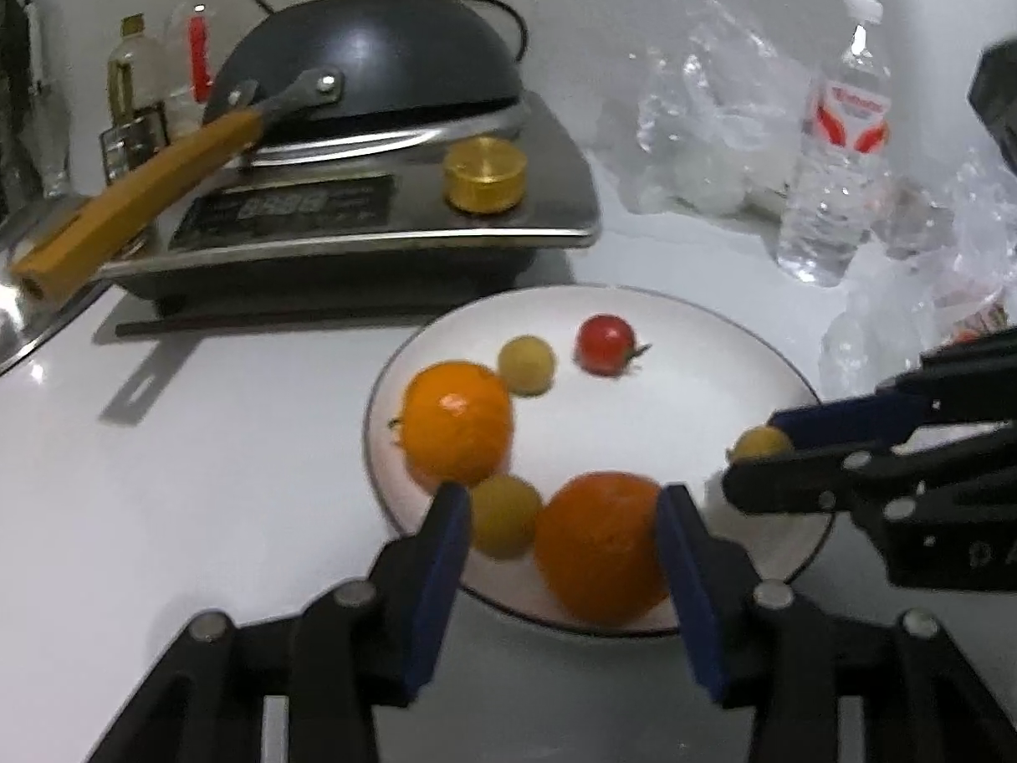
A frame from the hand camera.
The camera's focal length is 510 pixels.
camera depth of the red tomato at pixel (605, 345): 22.6 cm
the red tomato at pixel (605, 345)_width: 2.8 cm
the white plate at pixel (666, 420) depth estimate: 21.7 cm
